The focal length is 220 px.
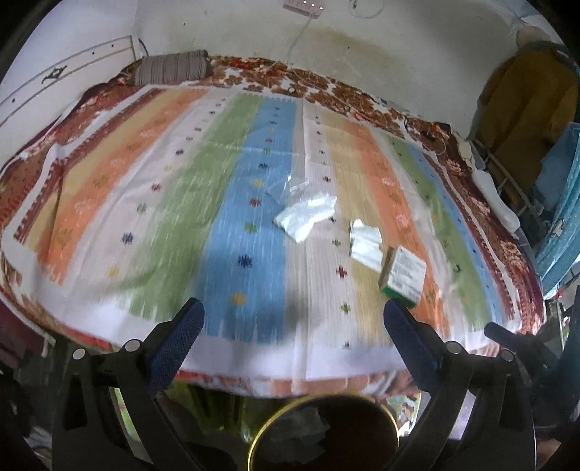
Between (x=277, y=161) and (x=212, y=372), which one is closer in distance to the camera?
(x=212, y=372)

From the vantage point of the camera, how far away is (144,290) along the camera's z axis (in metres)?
0.236

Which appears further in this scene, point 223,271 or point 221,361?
point 223,271

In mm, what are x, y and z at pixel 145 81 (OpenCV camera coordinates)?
(-641, -685, 613)

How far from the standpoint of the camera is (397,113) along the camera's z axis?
92.0 cm

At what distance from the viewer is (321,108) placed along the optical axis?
0.768m

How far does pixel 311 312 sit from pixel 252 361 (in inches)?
3.98

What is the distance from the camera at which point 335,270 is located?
0.334 m

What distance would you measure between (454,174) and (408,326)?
1095mm

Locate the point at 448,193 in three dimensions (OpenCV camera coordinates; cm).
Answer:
(58.1, -17.5, 67.7)

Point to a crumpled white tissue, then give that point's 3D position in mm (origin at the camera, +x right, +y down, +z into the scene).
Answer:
(306, 217), at (22, -36, 366)

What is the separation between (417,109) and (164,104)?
4.123 feet

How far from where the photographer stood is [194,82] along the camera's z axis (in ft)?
2.311

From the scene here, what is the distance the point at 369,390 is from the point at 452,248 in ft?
1.343

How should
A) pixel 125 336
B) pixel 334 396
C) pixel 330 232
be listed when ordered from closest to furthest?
pixel 125 336, pixel 334 396, pixel 330 232

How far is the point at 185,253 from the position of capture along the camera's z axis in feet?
0.935

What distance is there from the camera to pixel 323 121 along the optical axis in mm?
678

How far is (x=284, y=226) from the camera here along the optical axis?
0.347m
